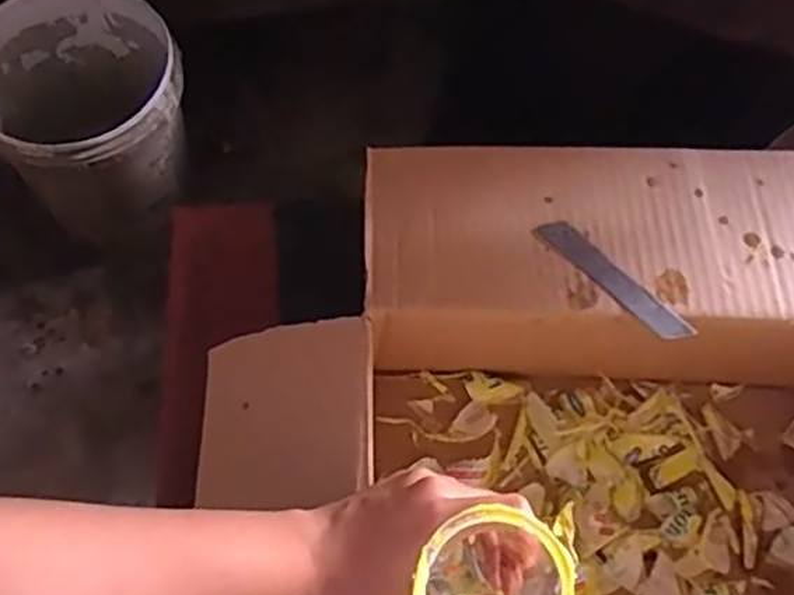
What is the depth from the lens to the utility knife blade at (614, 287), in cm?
46.6
